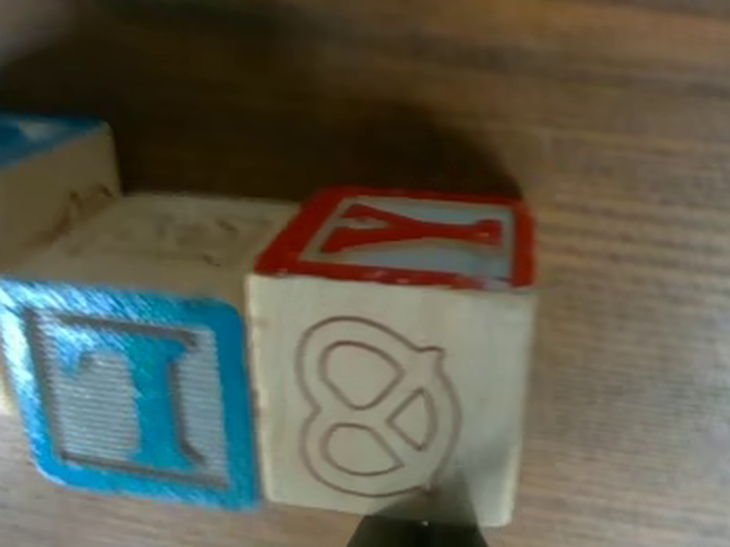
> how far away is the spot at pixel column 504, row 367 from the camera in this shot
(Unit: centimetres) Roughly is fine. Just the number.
7
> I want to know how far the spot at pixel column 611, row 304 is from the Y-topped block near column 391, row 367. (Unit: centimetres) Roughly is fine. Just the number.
4
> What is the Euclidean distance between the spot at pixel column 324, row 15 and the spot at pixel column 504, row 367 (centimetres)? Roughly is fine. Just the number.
5
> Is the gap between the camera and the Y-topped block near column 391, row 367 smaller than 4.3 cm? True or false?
false
